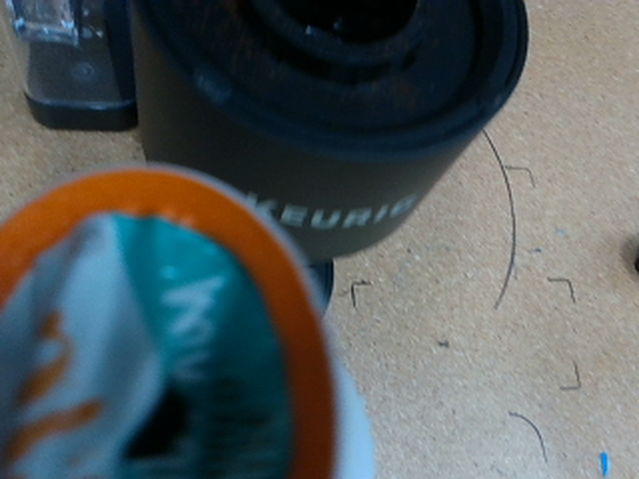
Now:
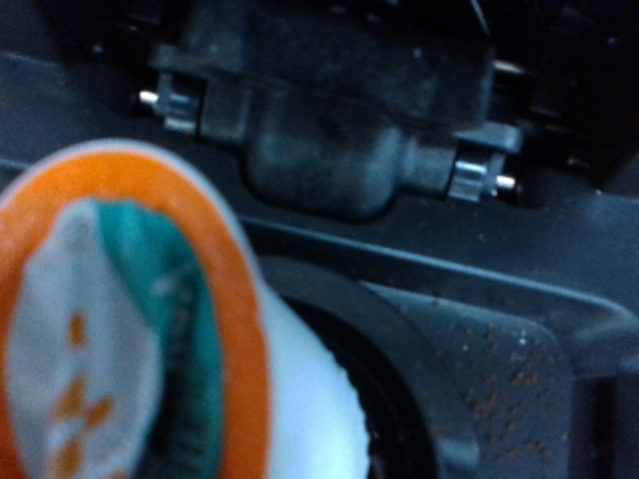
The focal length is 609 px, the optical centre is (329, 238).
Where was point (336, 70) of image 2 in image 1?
out of view
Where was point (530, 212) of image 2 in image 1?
out of view
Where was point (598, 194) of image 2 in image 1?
out of view
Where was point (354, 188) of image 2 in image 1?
out of view
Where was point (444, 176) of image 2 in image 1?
out of view
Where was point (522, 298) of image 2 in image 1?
out of view
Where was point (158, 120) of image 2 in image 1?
out of view
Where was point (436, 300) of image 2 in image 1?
out of view
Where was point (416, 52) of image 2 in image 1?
out of view
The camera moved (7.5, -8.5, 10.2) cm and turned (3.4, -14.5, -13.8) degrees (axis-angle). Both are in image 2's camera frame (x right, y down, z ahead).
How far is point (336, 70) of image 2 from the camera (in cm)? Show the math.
Same point in image 1: out of view, so can't triangulate
Depth by eye ~ 6.2 cm
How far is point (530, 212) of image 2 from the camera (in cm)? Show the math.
Same point in image 1: out of view, so can't triangulate
Depth by eye ~ 9.1 cm
